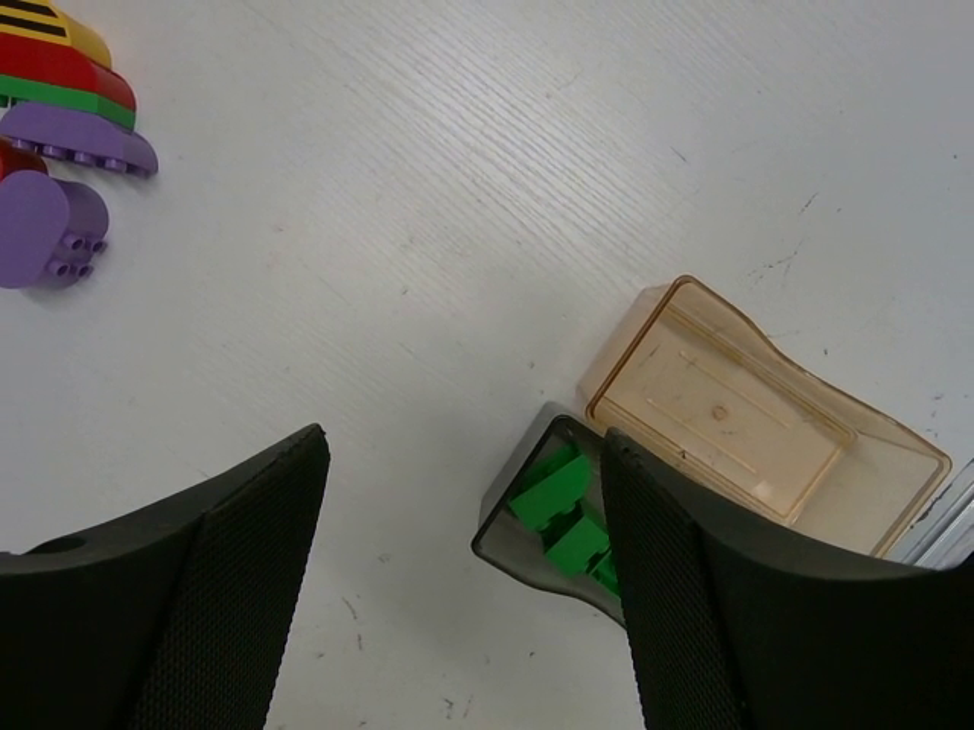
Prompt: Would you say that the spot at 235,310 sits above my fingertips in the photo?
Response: Yes.

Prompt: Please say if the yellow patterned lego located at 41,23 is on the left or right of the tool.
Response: Left.

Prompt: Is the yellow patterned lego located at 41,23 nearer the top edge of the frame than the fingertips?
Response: Yes.

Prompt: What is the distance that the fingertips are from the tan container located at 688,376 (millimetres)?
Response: 223 mm.

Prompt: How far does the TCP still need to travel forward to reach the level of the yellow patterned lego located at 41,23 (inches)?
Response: 9.0 in.

